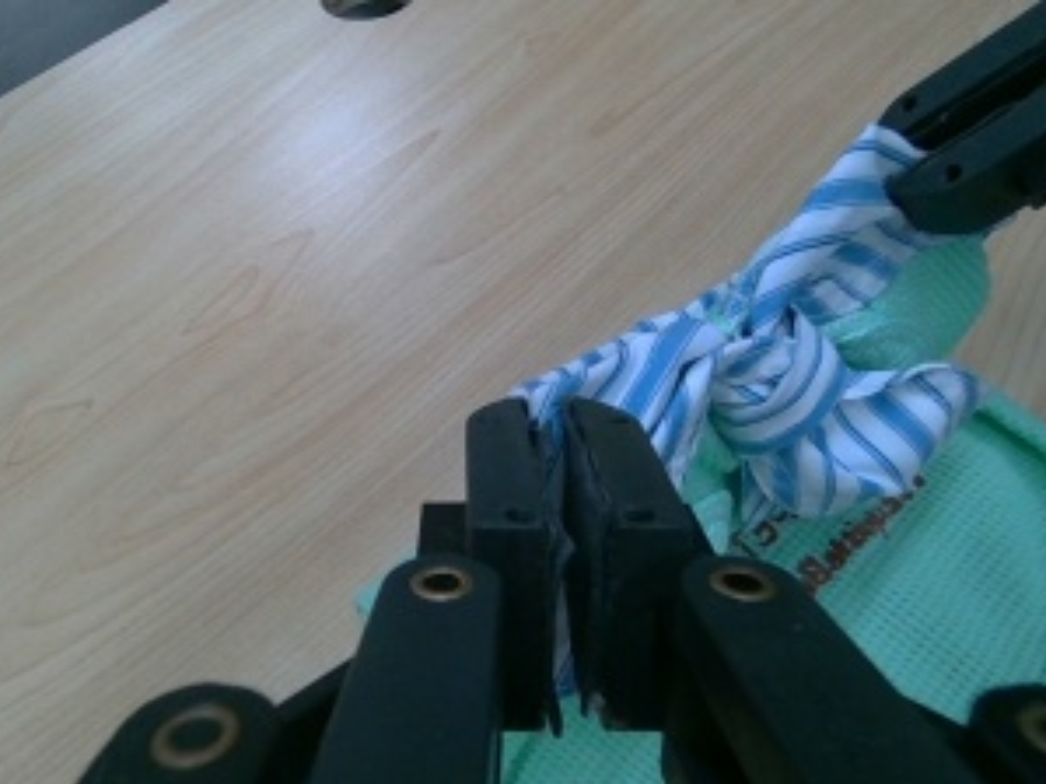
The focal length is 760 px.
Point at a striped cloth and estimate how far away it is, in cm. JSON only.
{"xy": [729, 369], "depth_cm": 12.9}
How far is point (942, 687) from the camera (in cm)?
17.9
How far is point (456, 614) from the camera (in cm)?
6.7
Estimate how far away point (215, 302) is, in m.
0.270
